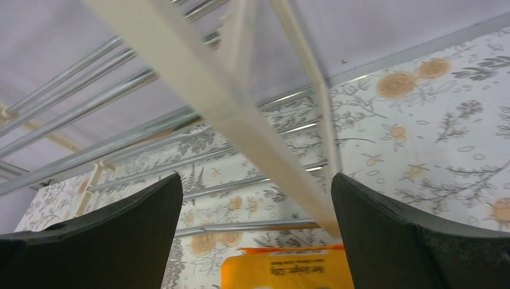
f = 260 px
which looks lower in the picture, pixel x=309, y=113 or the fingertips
The fingertips.
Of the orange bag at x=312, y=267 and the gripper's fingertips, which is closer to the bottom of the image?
The orange bag at x=312, y=267.
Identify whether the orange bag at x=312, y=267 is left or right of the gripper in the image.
Right.
